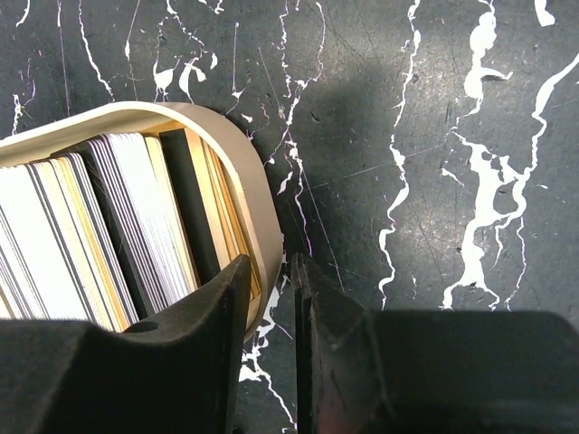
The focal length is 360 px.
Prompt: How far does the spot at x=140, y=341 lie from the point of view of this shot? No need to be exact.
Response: About 4 cm.

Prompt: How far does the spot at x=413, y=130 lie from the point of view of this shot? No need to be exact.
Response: About 14 cm.

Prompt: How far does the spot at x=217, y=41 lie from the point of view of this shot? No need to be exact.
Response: About 14 cm.

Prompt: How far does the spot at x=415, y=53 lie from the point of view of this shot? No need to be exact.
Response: About 13 cm.

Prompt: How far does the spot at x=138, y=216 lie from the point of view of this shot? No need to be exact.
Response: About 16 cm.

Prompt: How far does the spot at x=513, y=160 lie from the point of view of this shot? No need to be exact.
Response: About 14 cm.

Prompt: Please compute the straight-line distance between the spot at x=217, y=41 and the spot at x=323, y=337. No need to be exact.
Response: Around 13 cm, point to point.

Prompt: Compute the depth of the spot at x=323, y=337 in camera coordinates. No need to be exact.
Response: Close to 6 cm.

